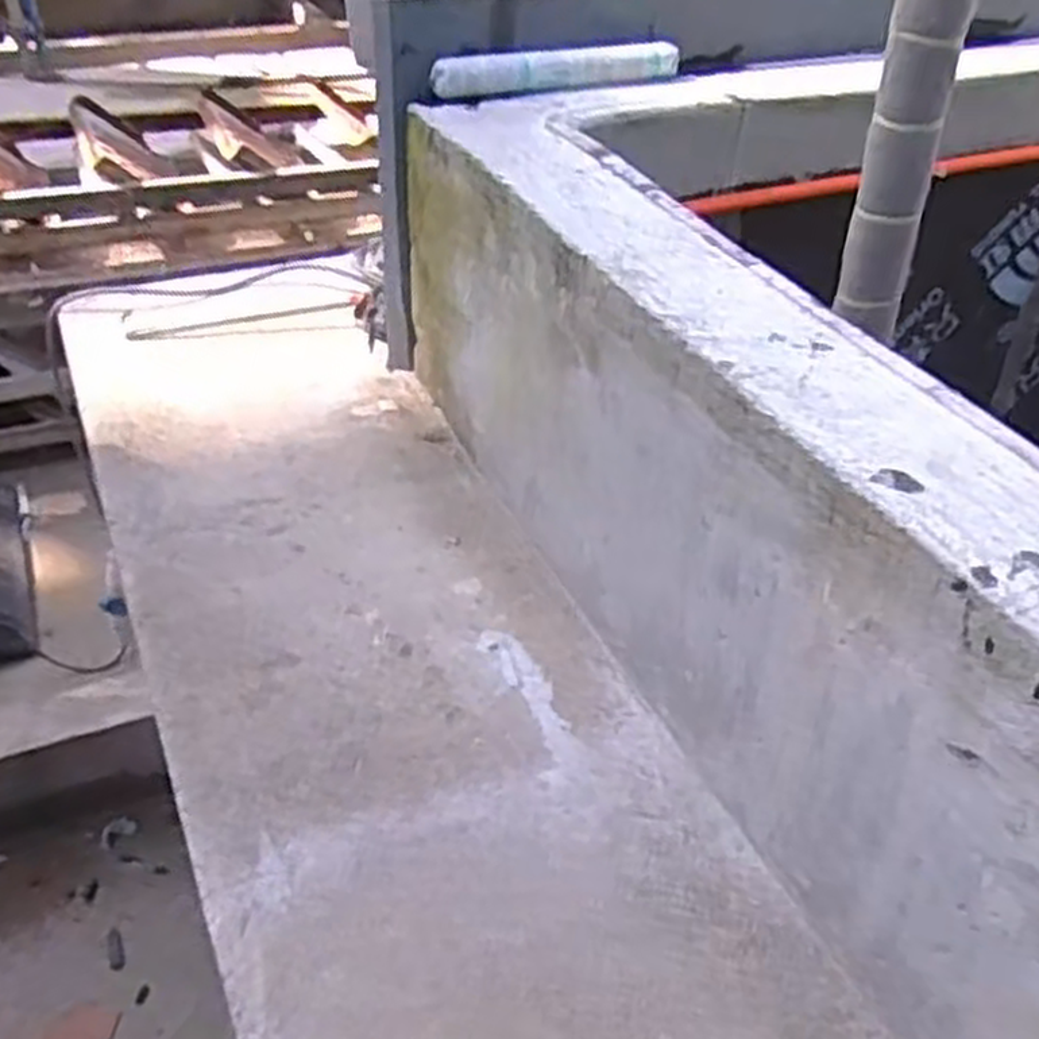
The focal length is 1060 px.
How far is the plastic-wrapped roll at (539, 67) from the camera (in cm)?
140.4
